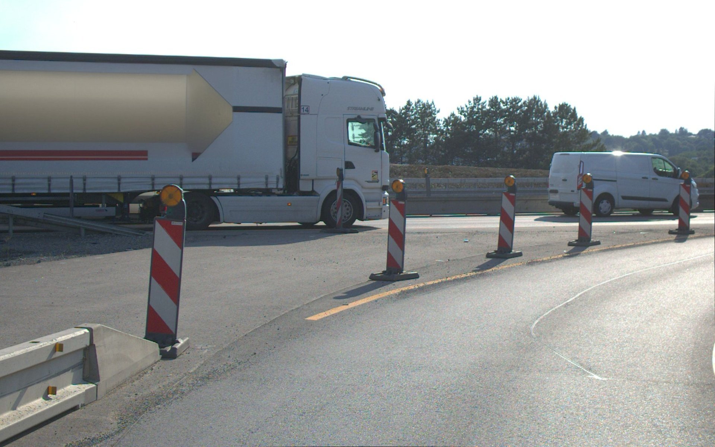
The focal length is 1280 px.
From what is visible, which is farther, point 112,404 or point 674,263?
point 674,263

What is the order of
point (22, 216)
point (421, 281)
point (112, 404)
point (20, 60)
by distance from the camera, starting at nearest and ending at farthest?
point (112, 404)
point (421, 281)
point (22, 216)
point (20, 60)

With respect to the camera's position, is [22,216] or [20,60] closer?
[22,216]

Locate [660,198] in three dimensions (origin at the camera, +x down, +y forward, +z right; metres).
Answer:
(-0.62, 39.42, 9.45)

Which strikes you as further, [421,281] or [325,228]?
[325,228]

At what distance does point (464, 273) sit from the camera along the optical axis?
20.3 metres

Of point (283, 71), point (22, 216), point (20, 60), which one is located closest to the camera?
point (22, 216)

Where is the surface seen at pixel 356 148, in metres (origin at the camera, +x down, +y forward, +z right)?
(-1.73, 31.38, 0.02)

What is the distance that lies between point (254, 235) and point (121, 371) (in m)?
18.4

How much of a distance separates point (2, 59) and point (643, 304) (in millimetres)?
16669

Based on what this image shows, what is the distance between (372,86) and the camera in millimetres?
31627

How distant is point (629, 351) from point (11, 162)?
1881 cm

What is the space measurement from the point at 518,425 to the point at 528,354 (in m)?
3.48

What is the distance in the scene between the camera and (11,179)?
28119 millimetres

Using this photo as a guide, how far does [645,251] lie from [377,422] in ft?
58.1

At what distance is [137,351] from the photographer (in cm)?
977

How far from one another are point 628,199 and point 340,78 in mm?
11712

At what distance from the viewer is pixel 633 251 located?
2538 cm

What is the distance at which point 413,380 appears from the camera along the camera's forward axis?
1039 centimetres

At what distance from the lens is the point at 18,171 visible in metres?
28.1

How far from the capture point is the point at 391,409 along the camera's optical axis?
9.05m

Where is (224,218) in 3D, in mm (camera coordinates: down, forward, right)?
(-11, 30675, -3138)

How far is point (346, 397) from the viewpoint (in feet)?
31.2
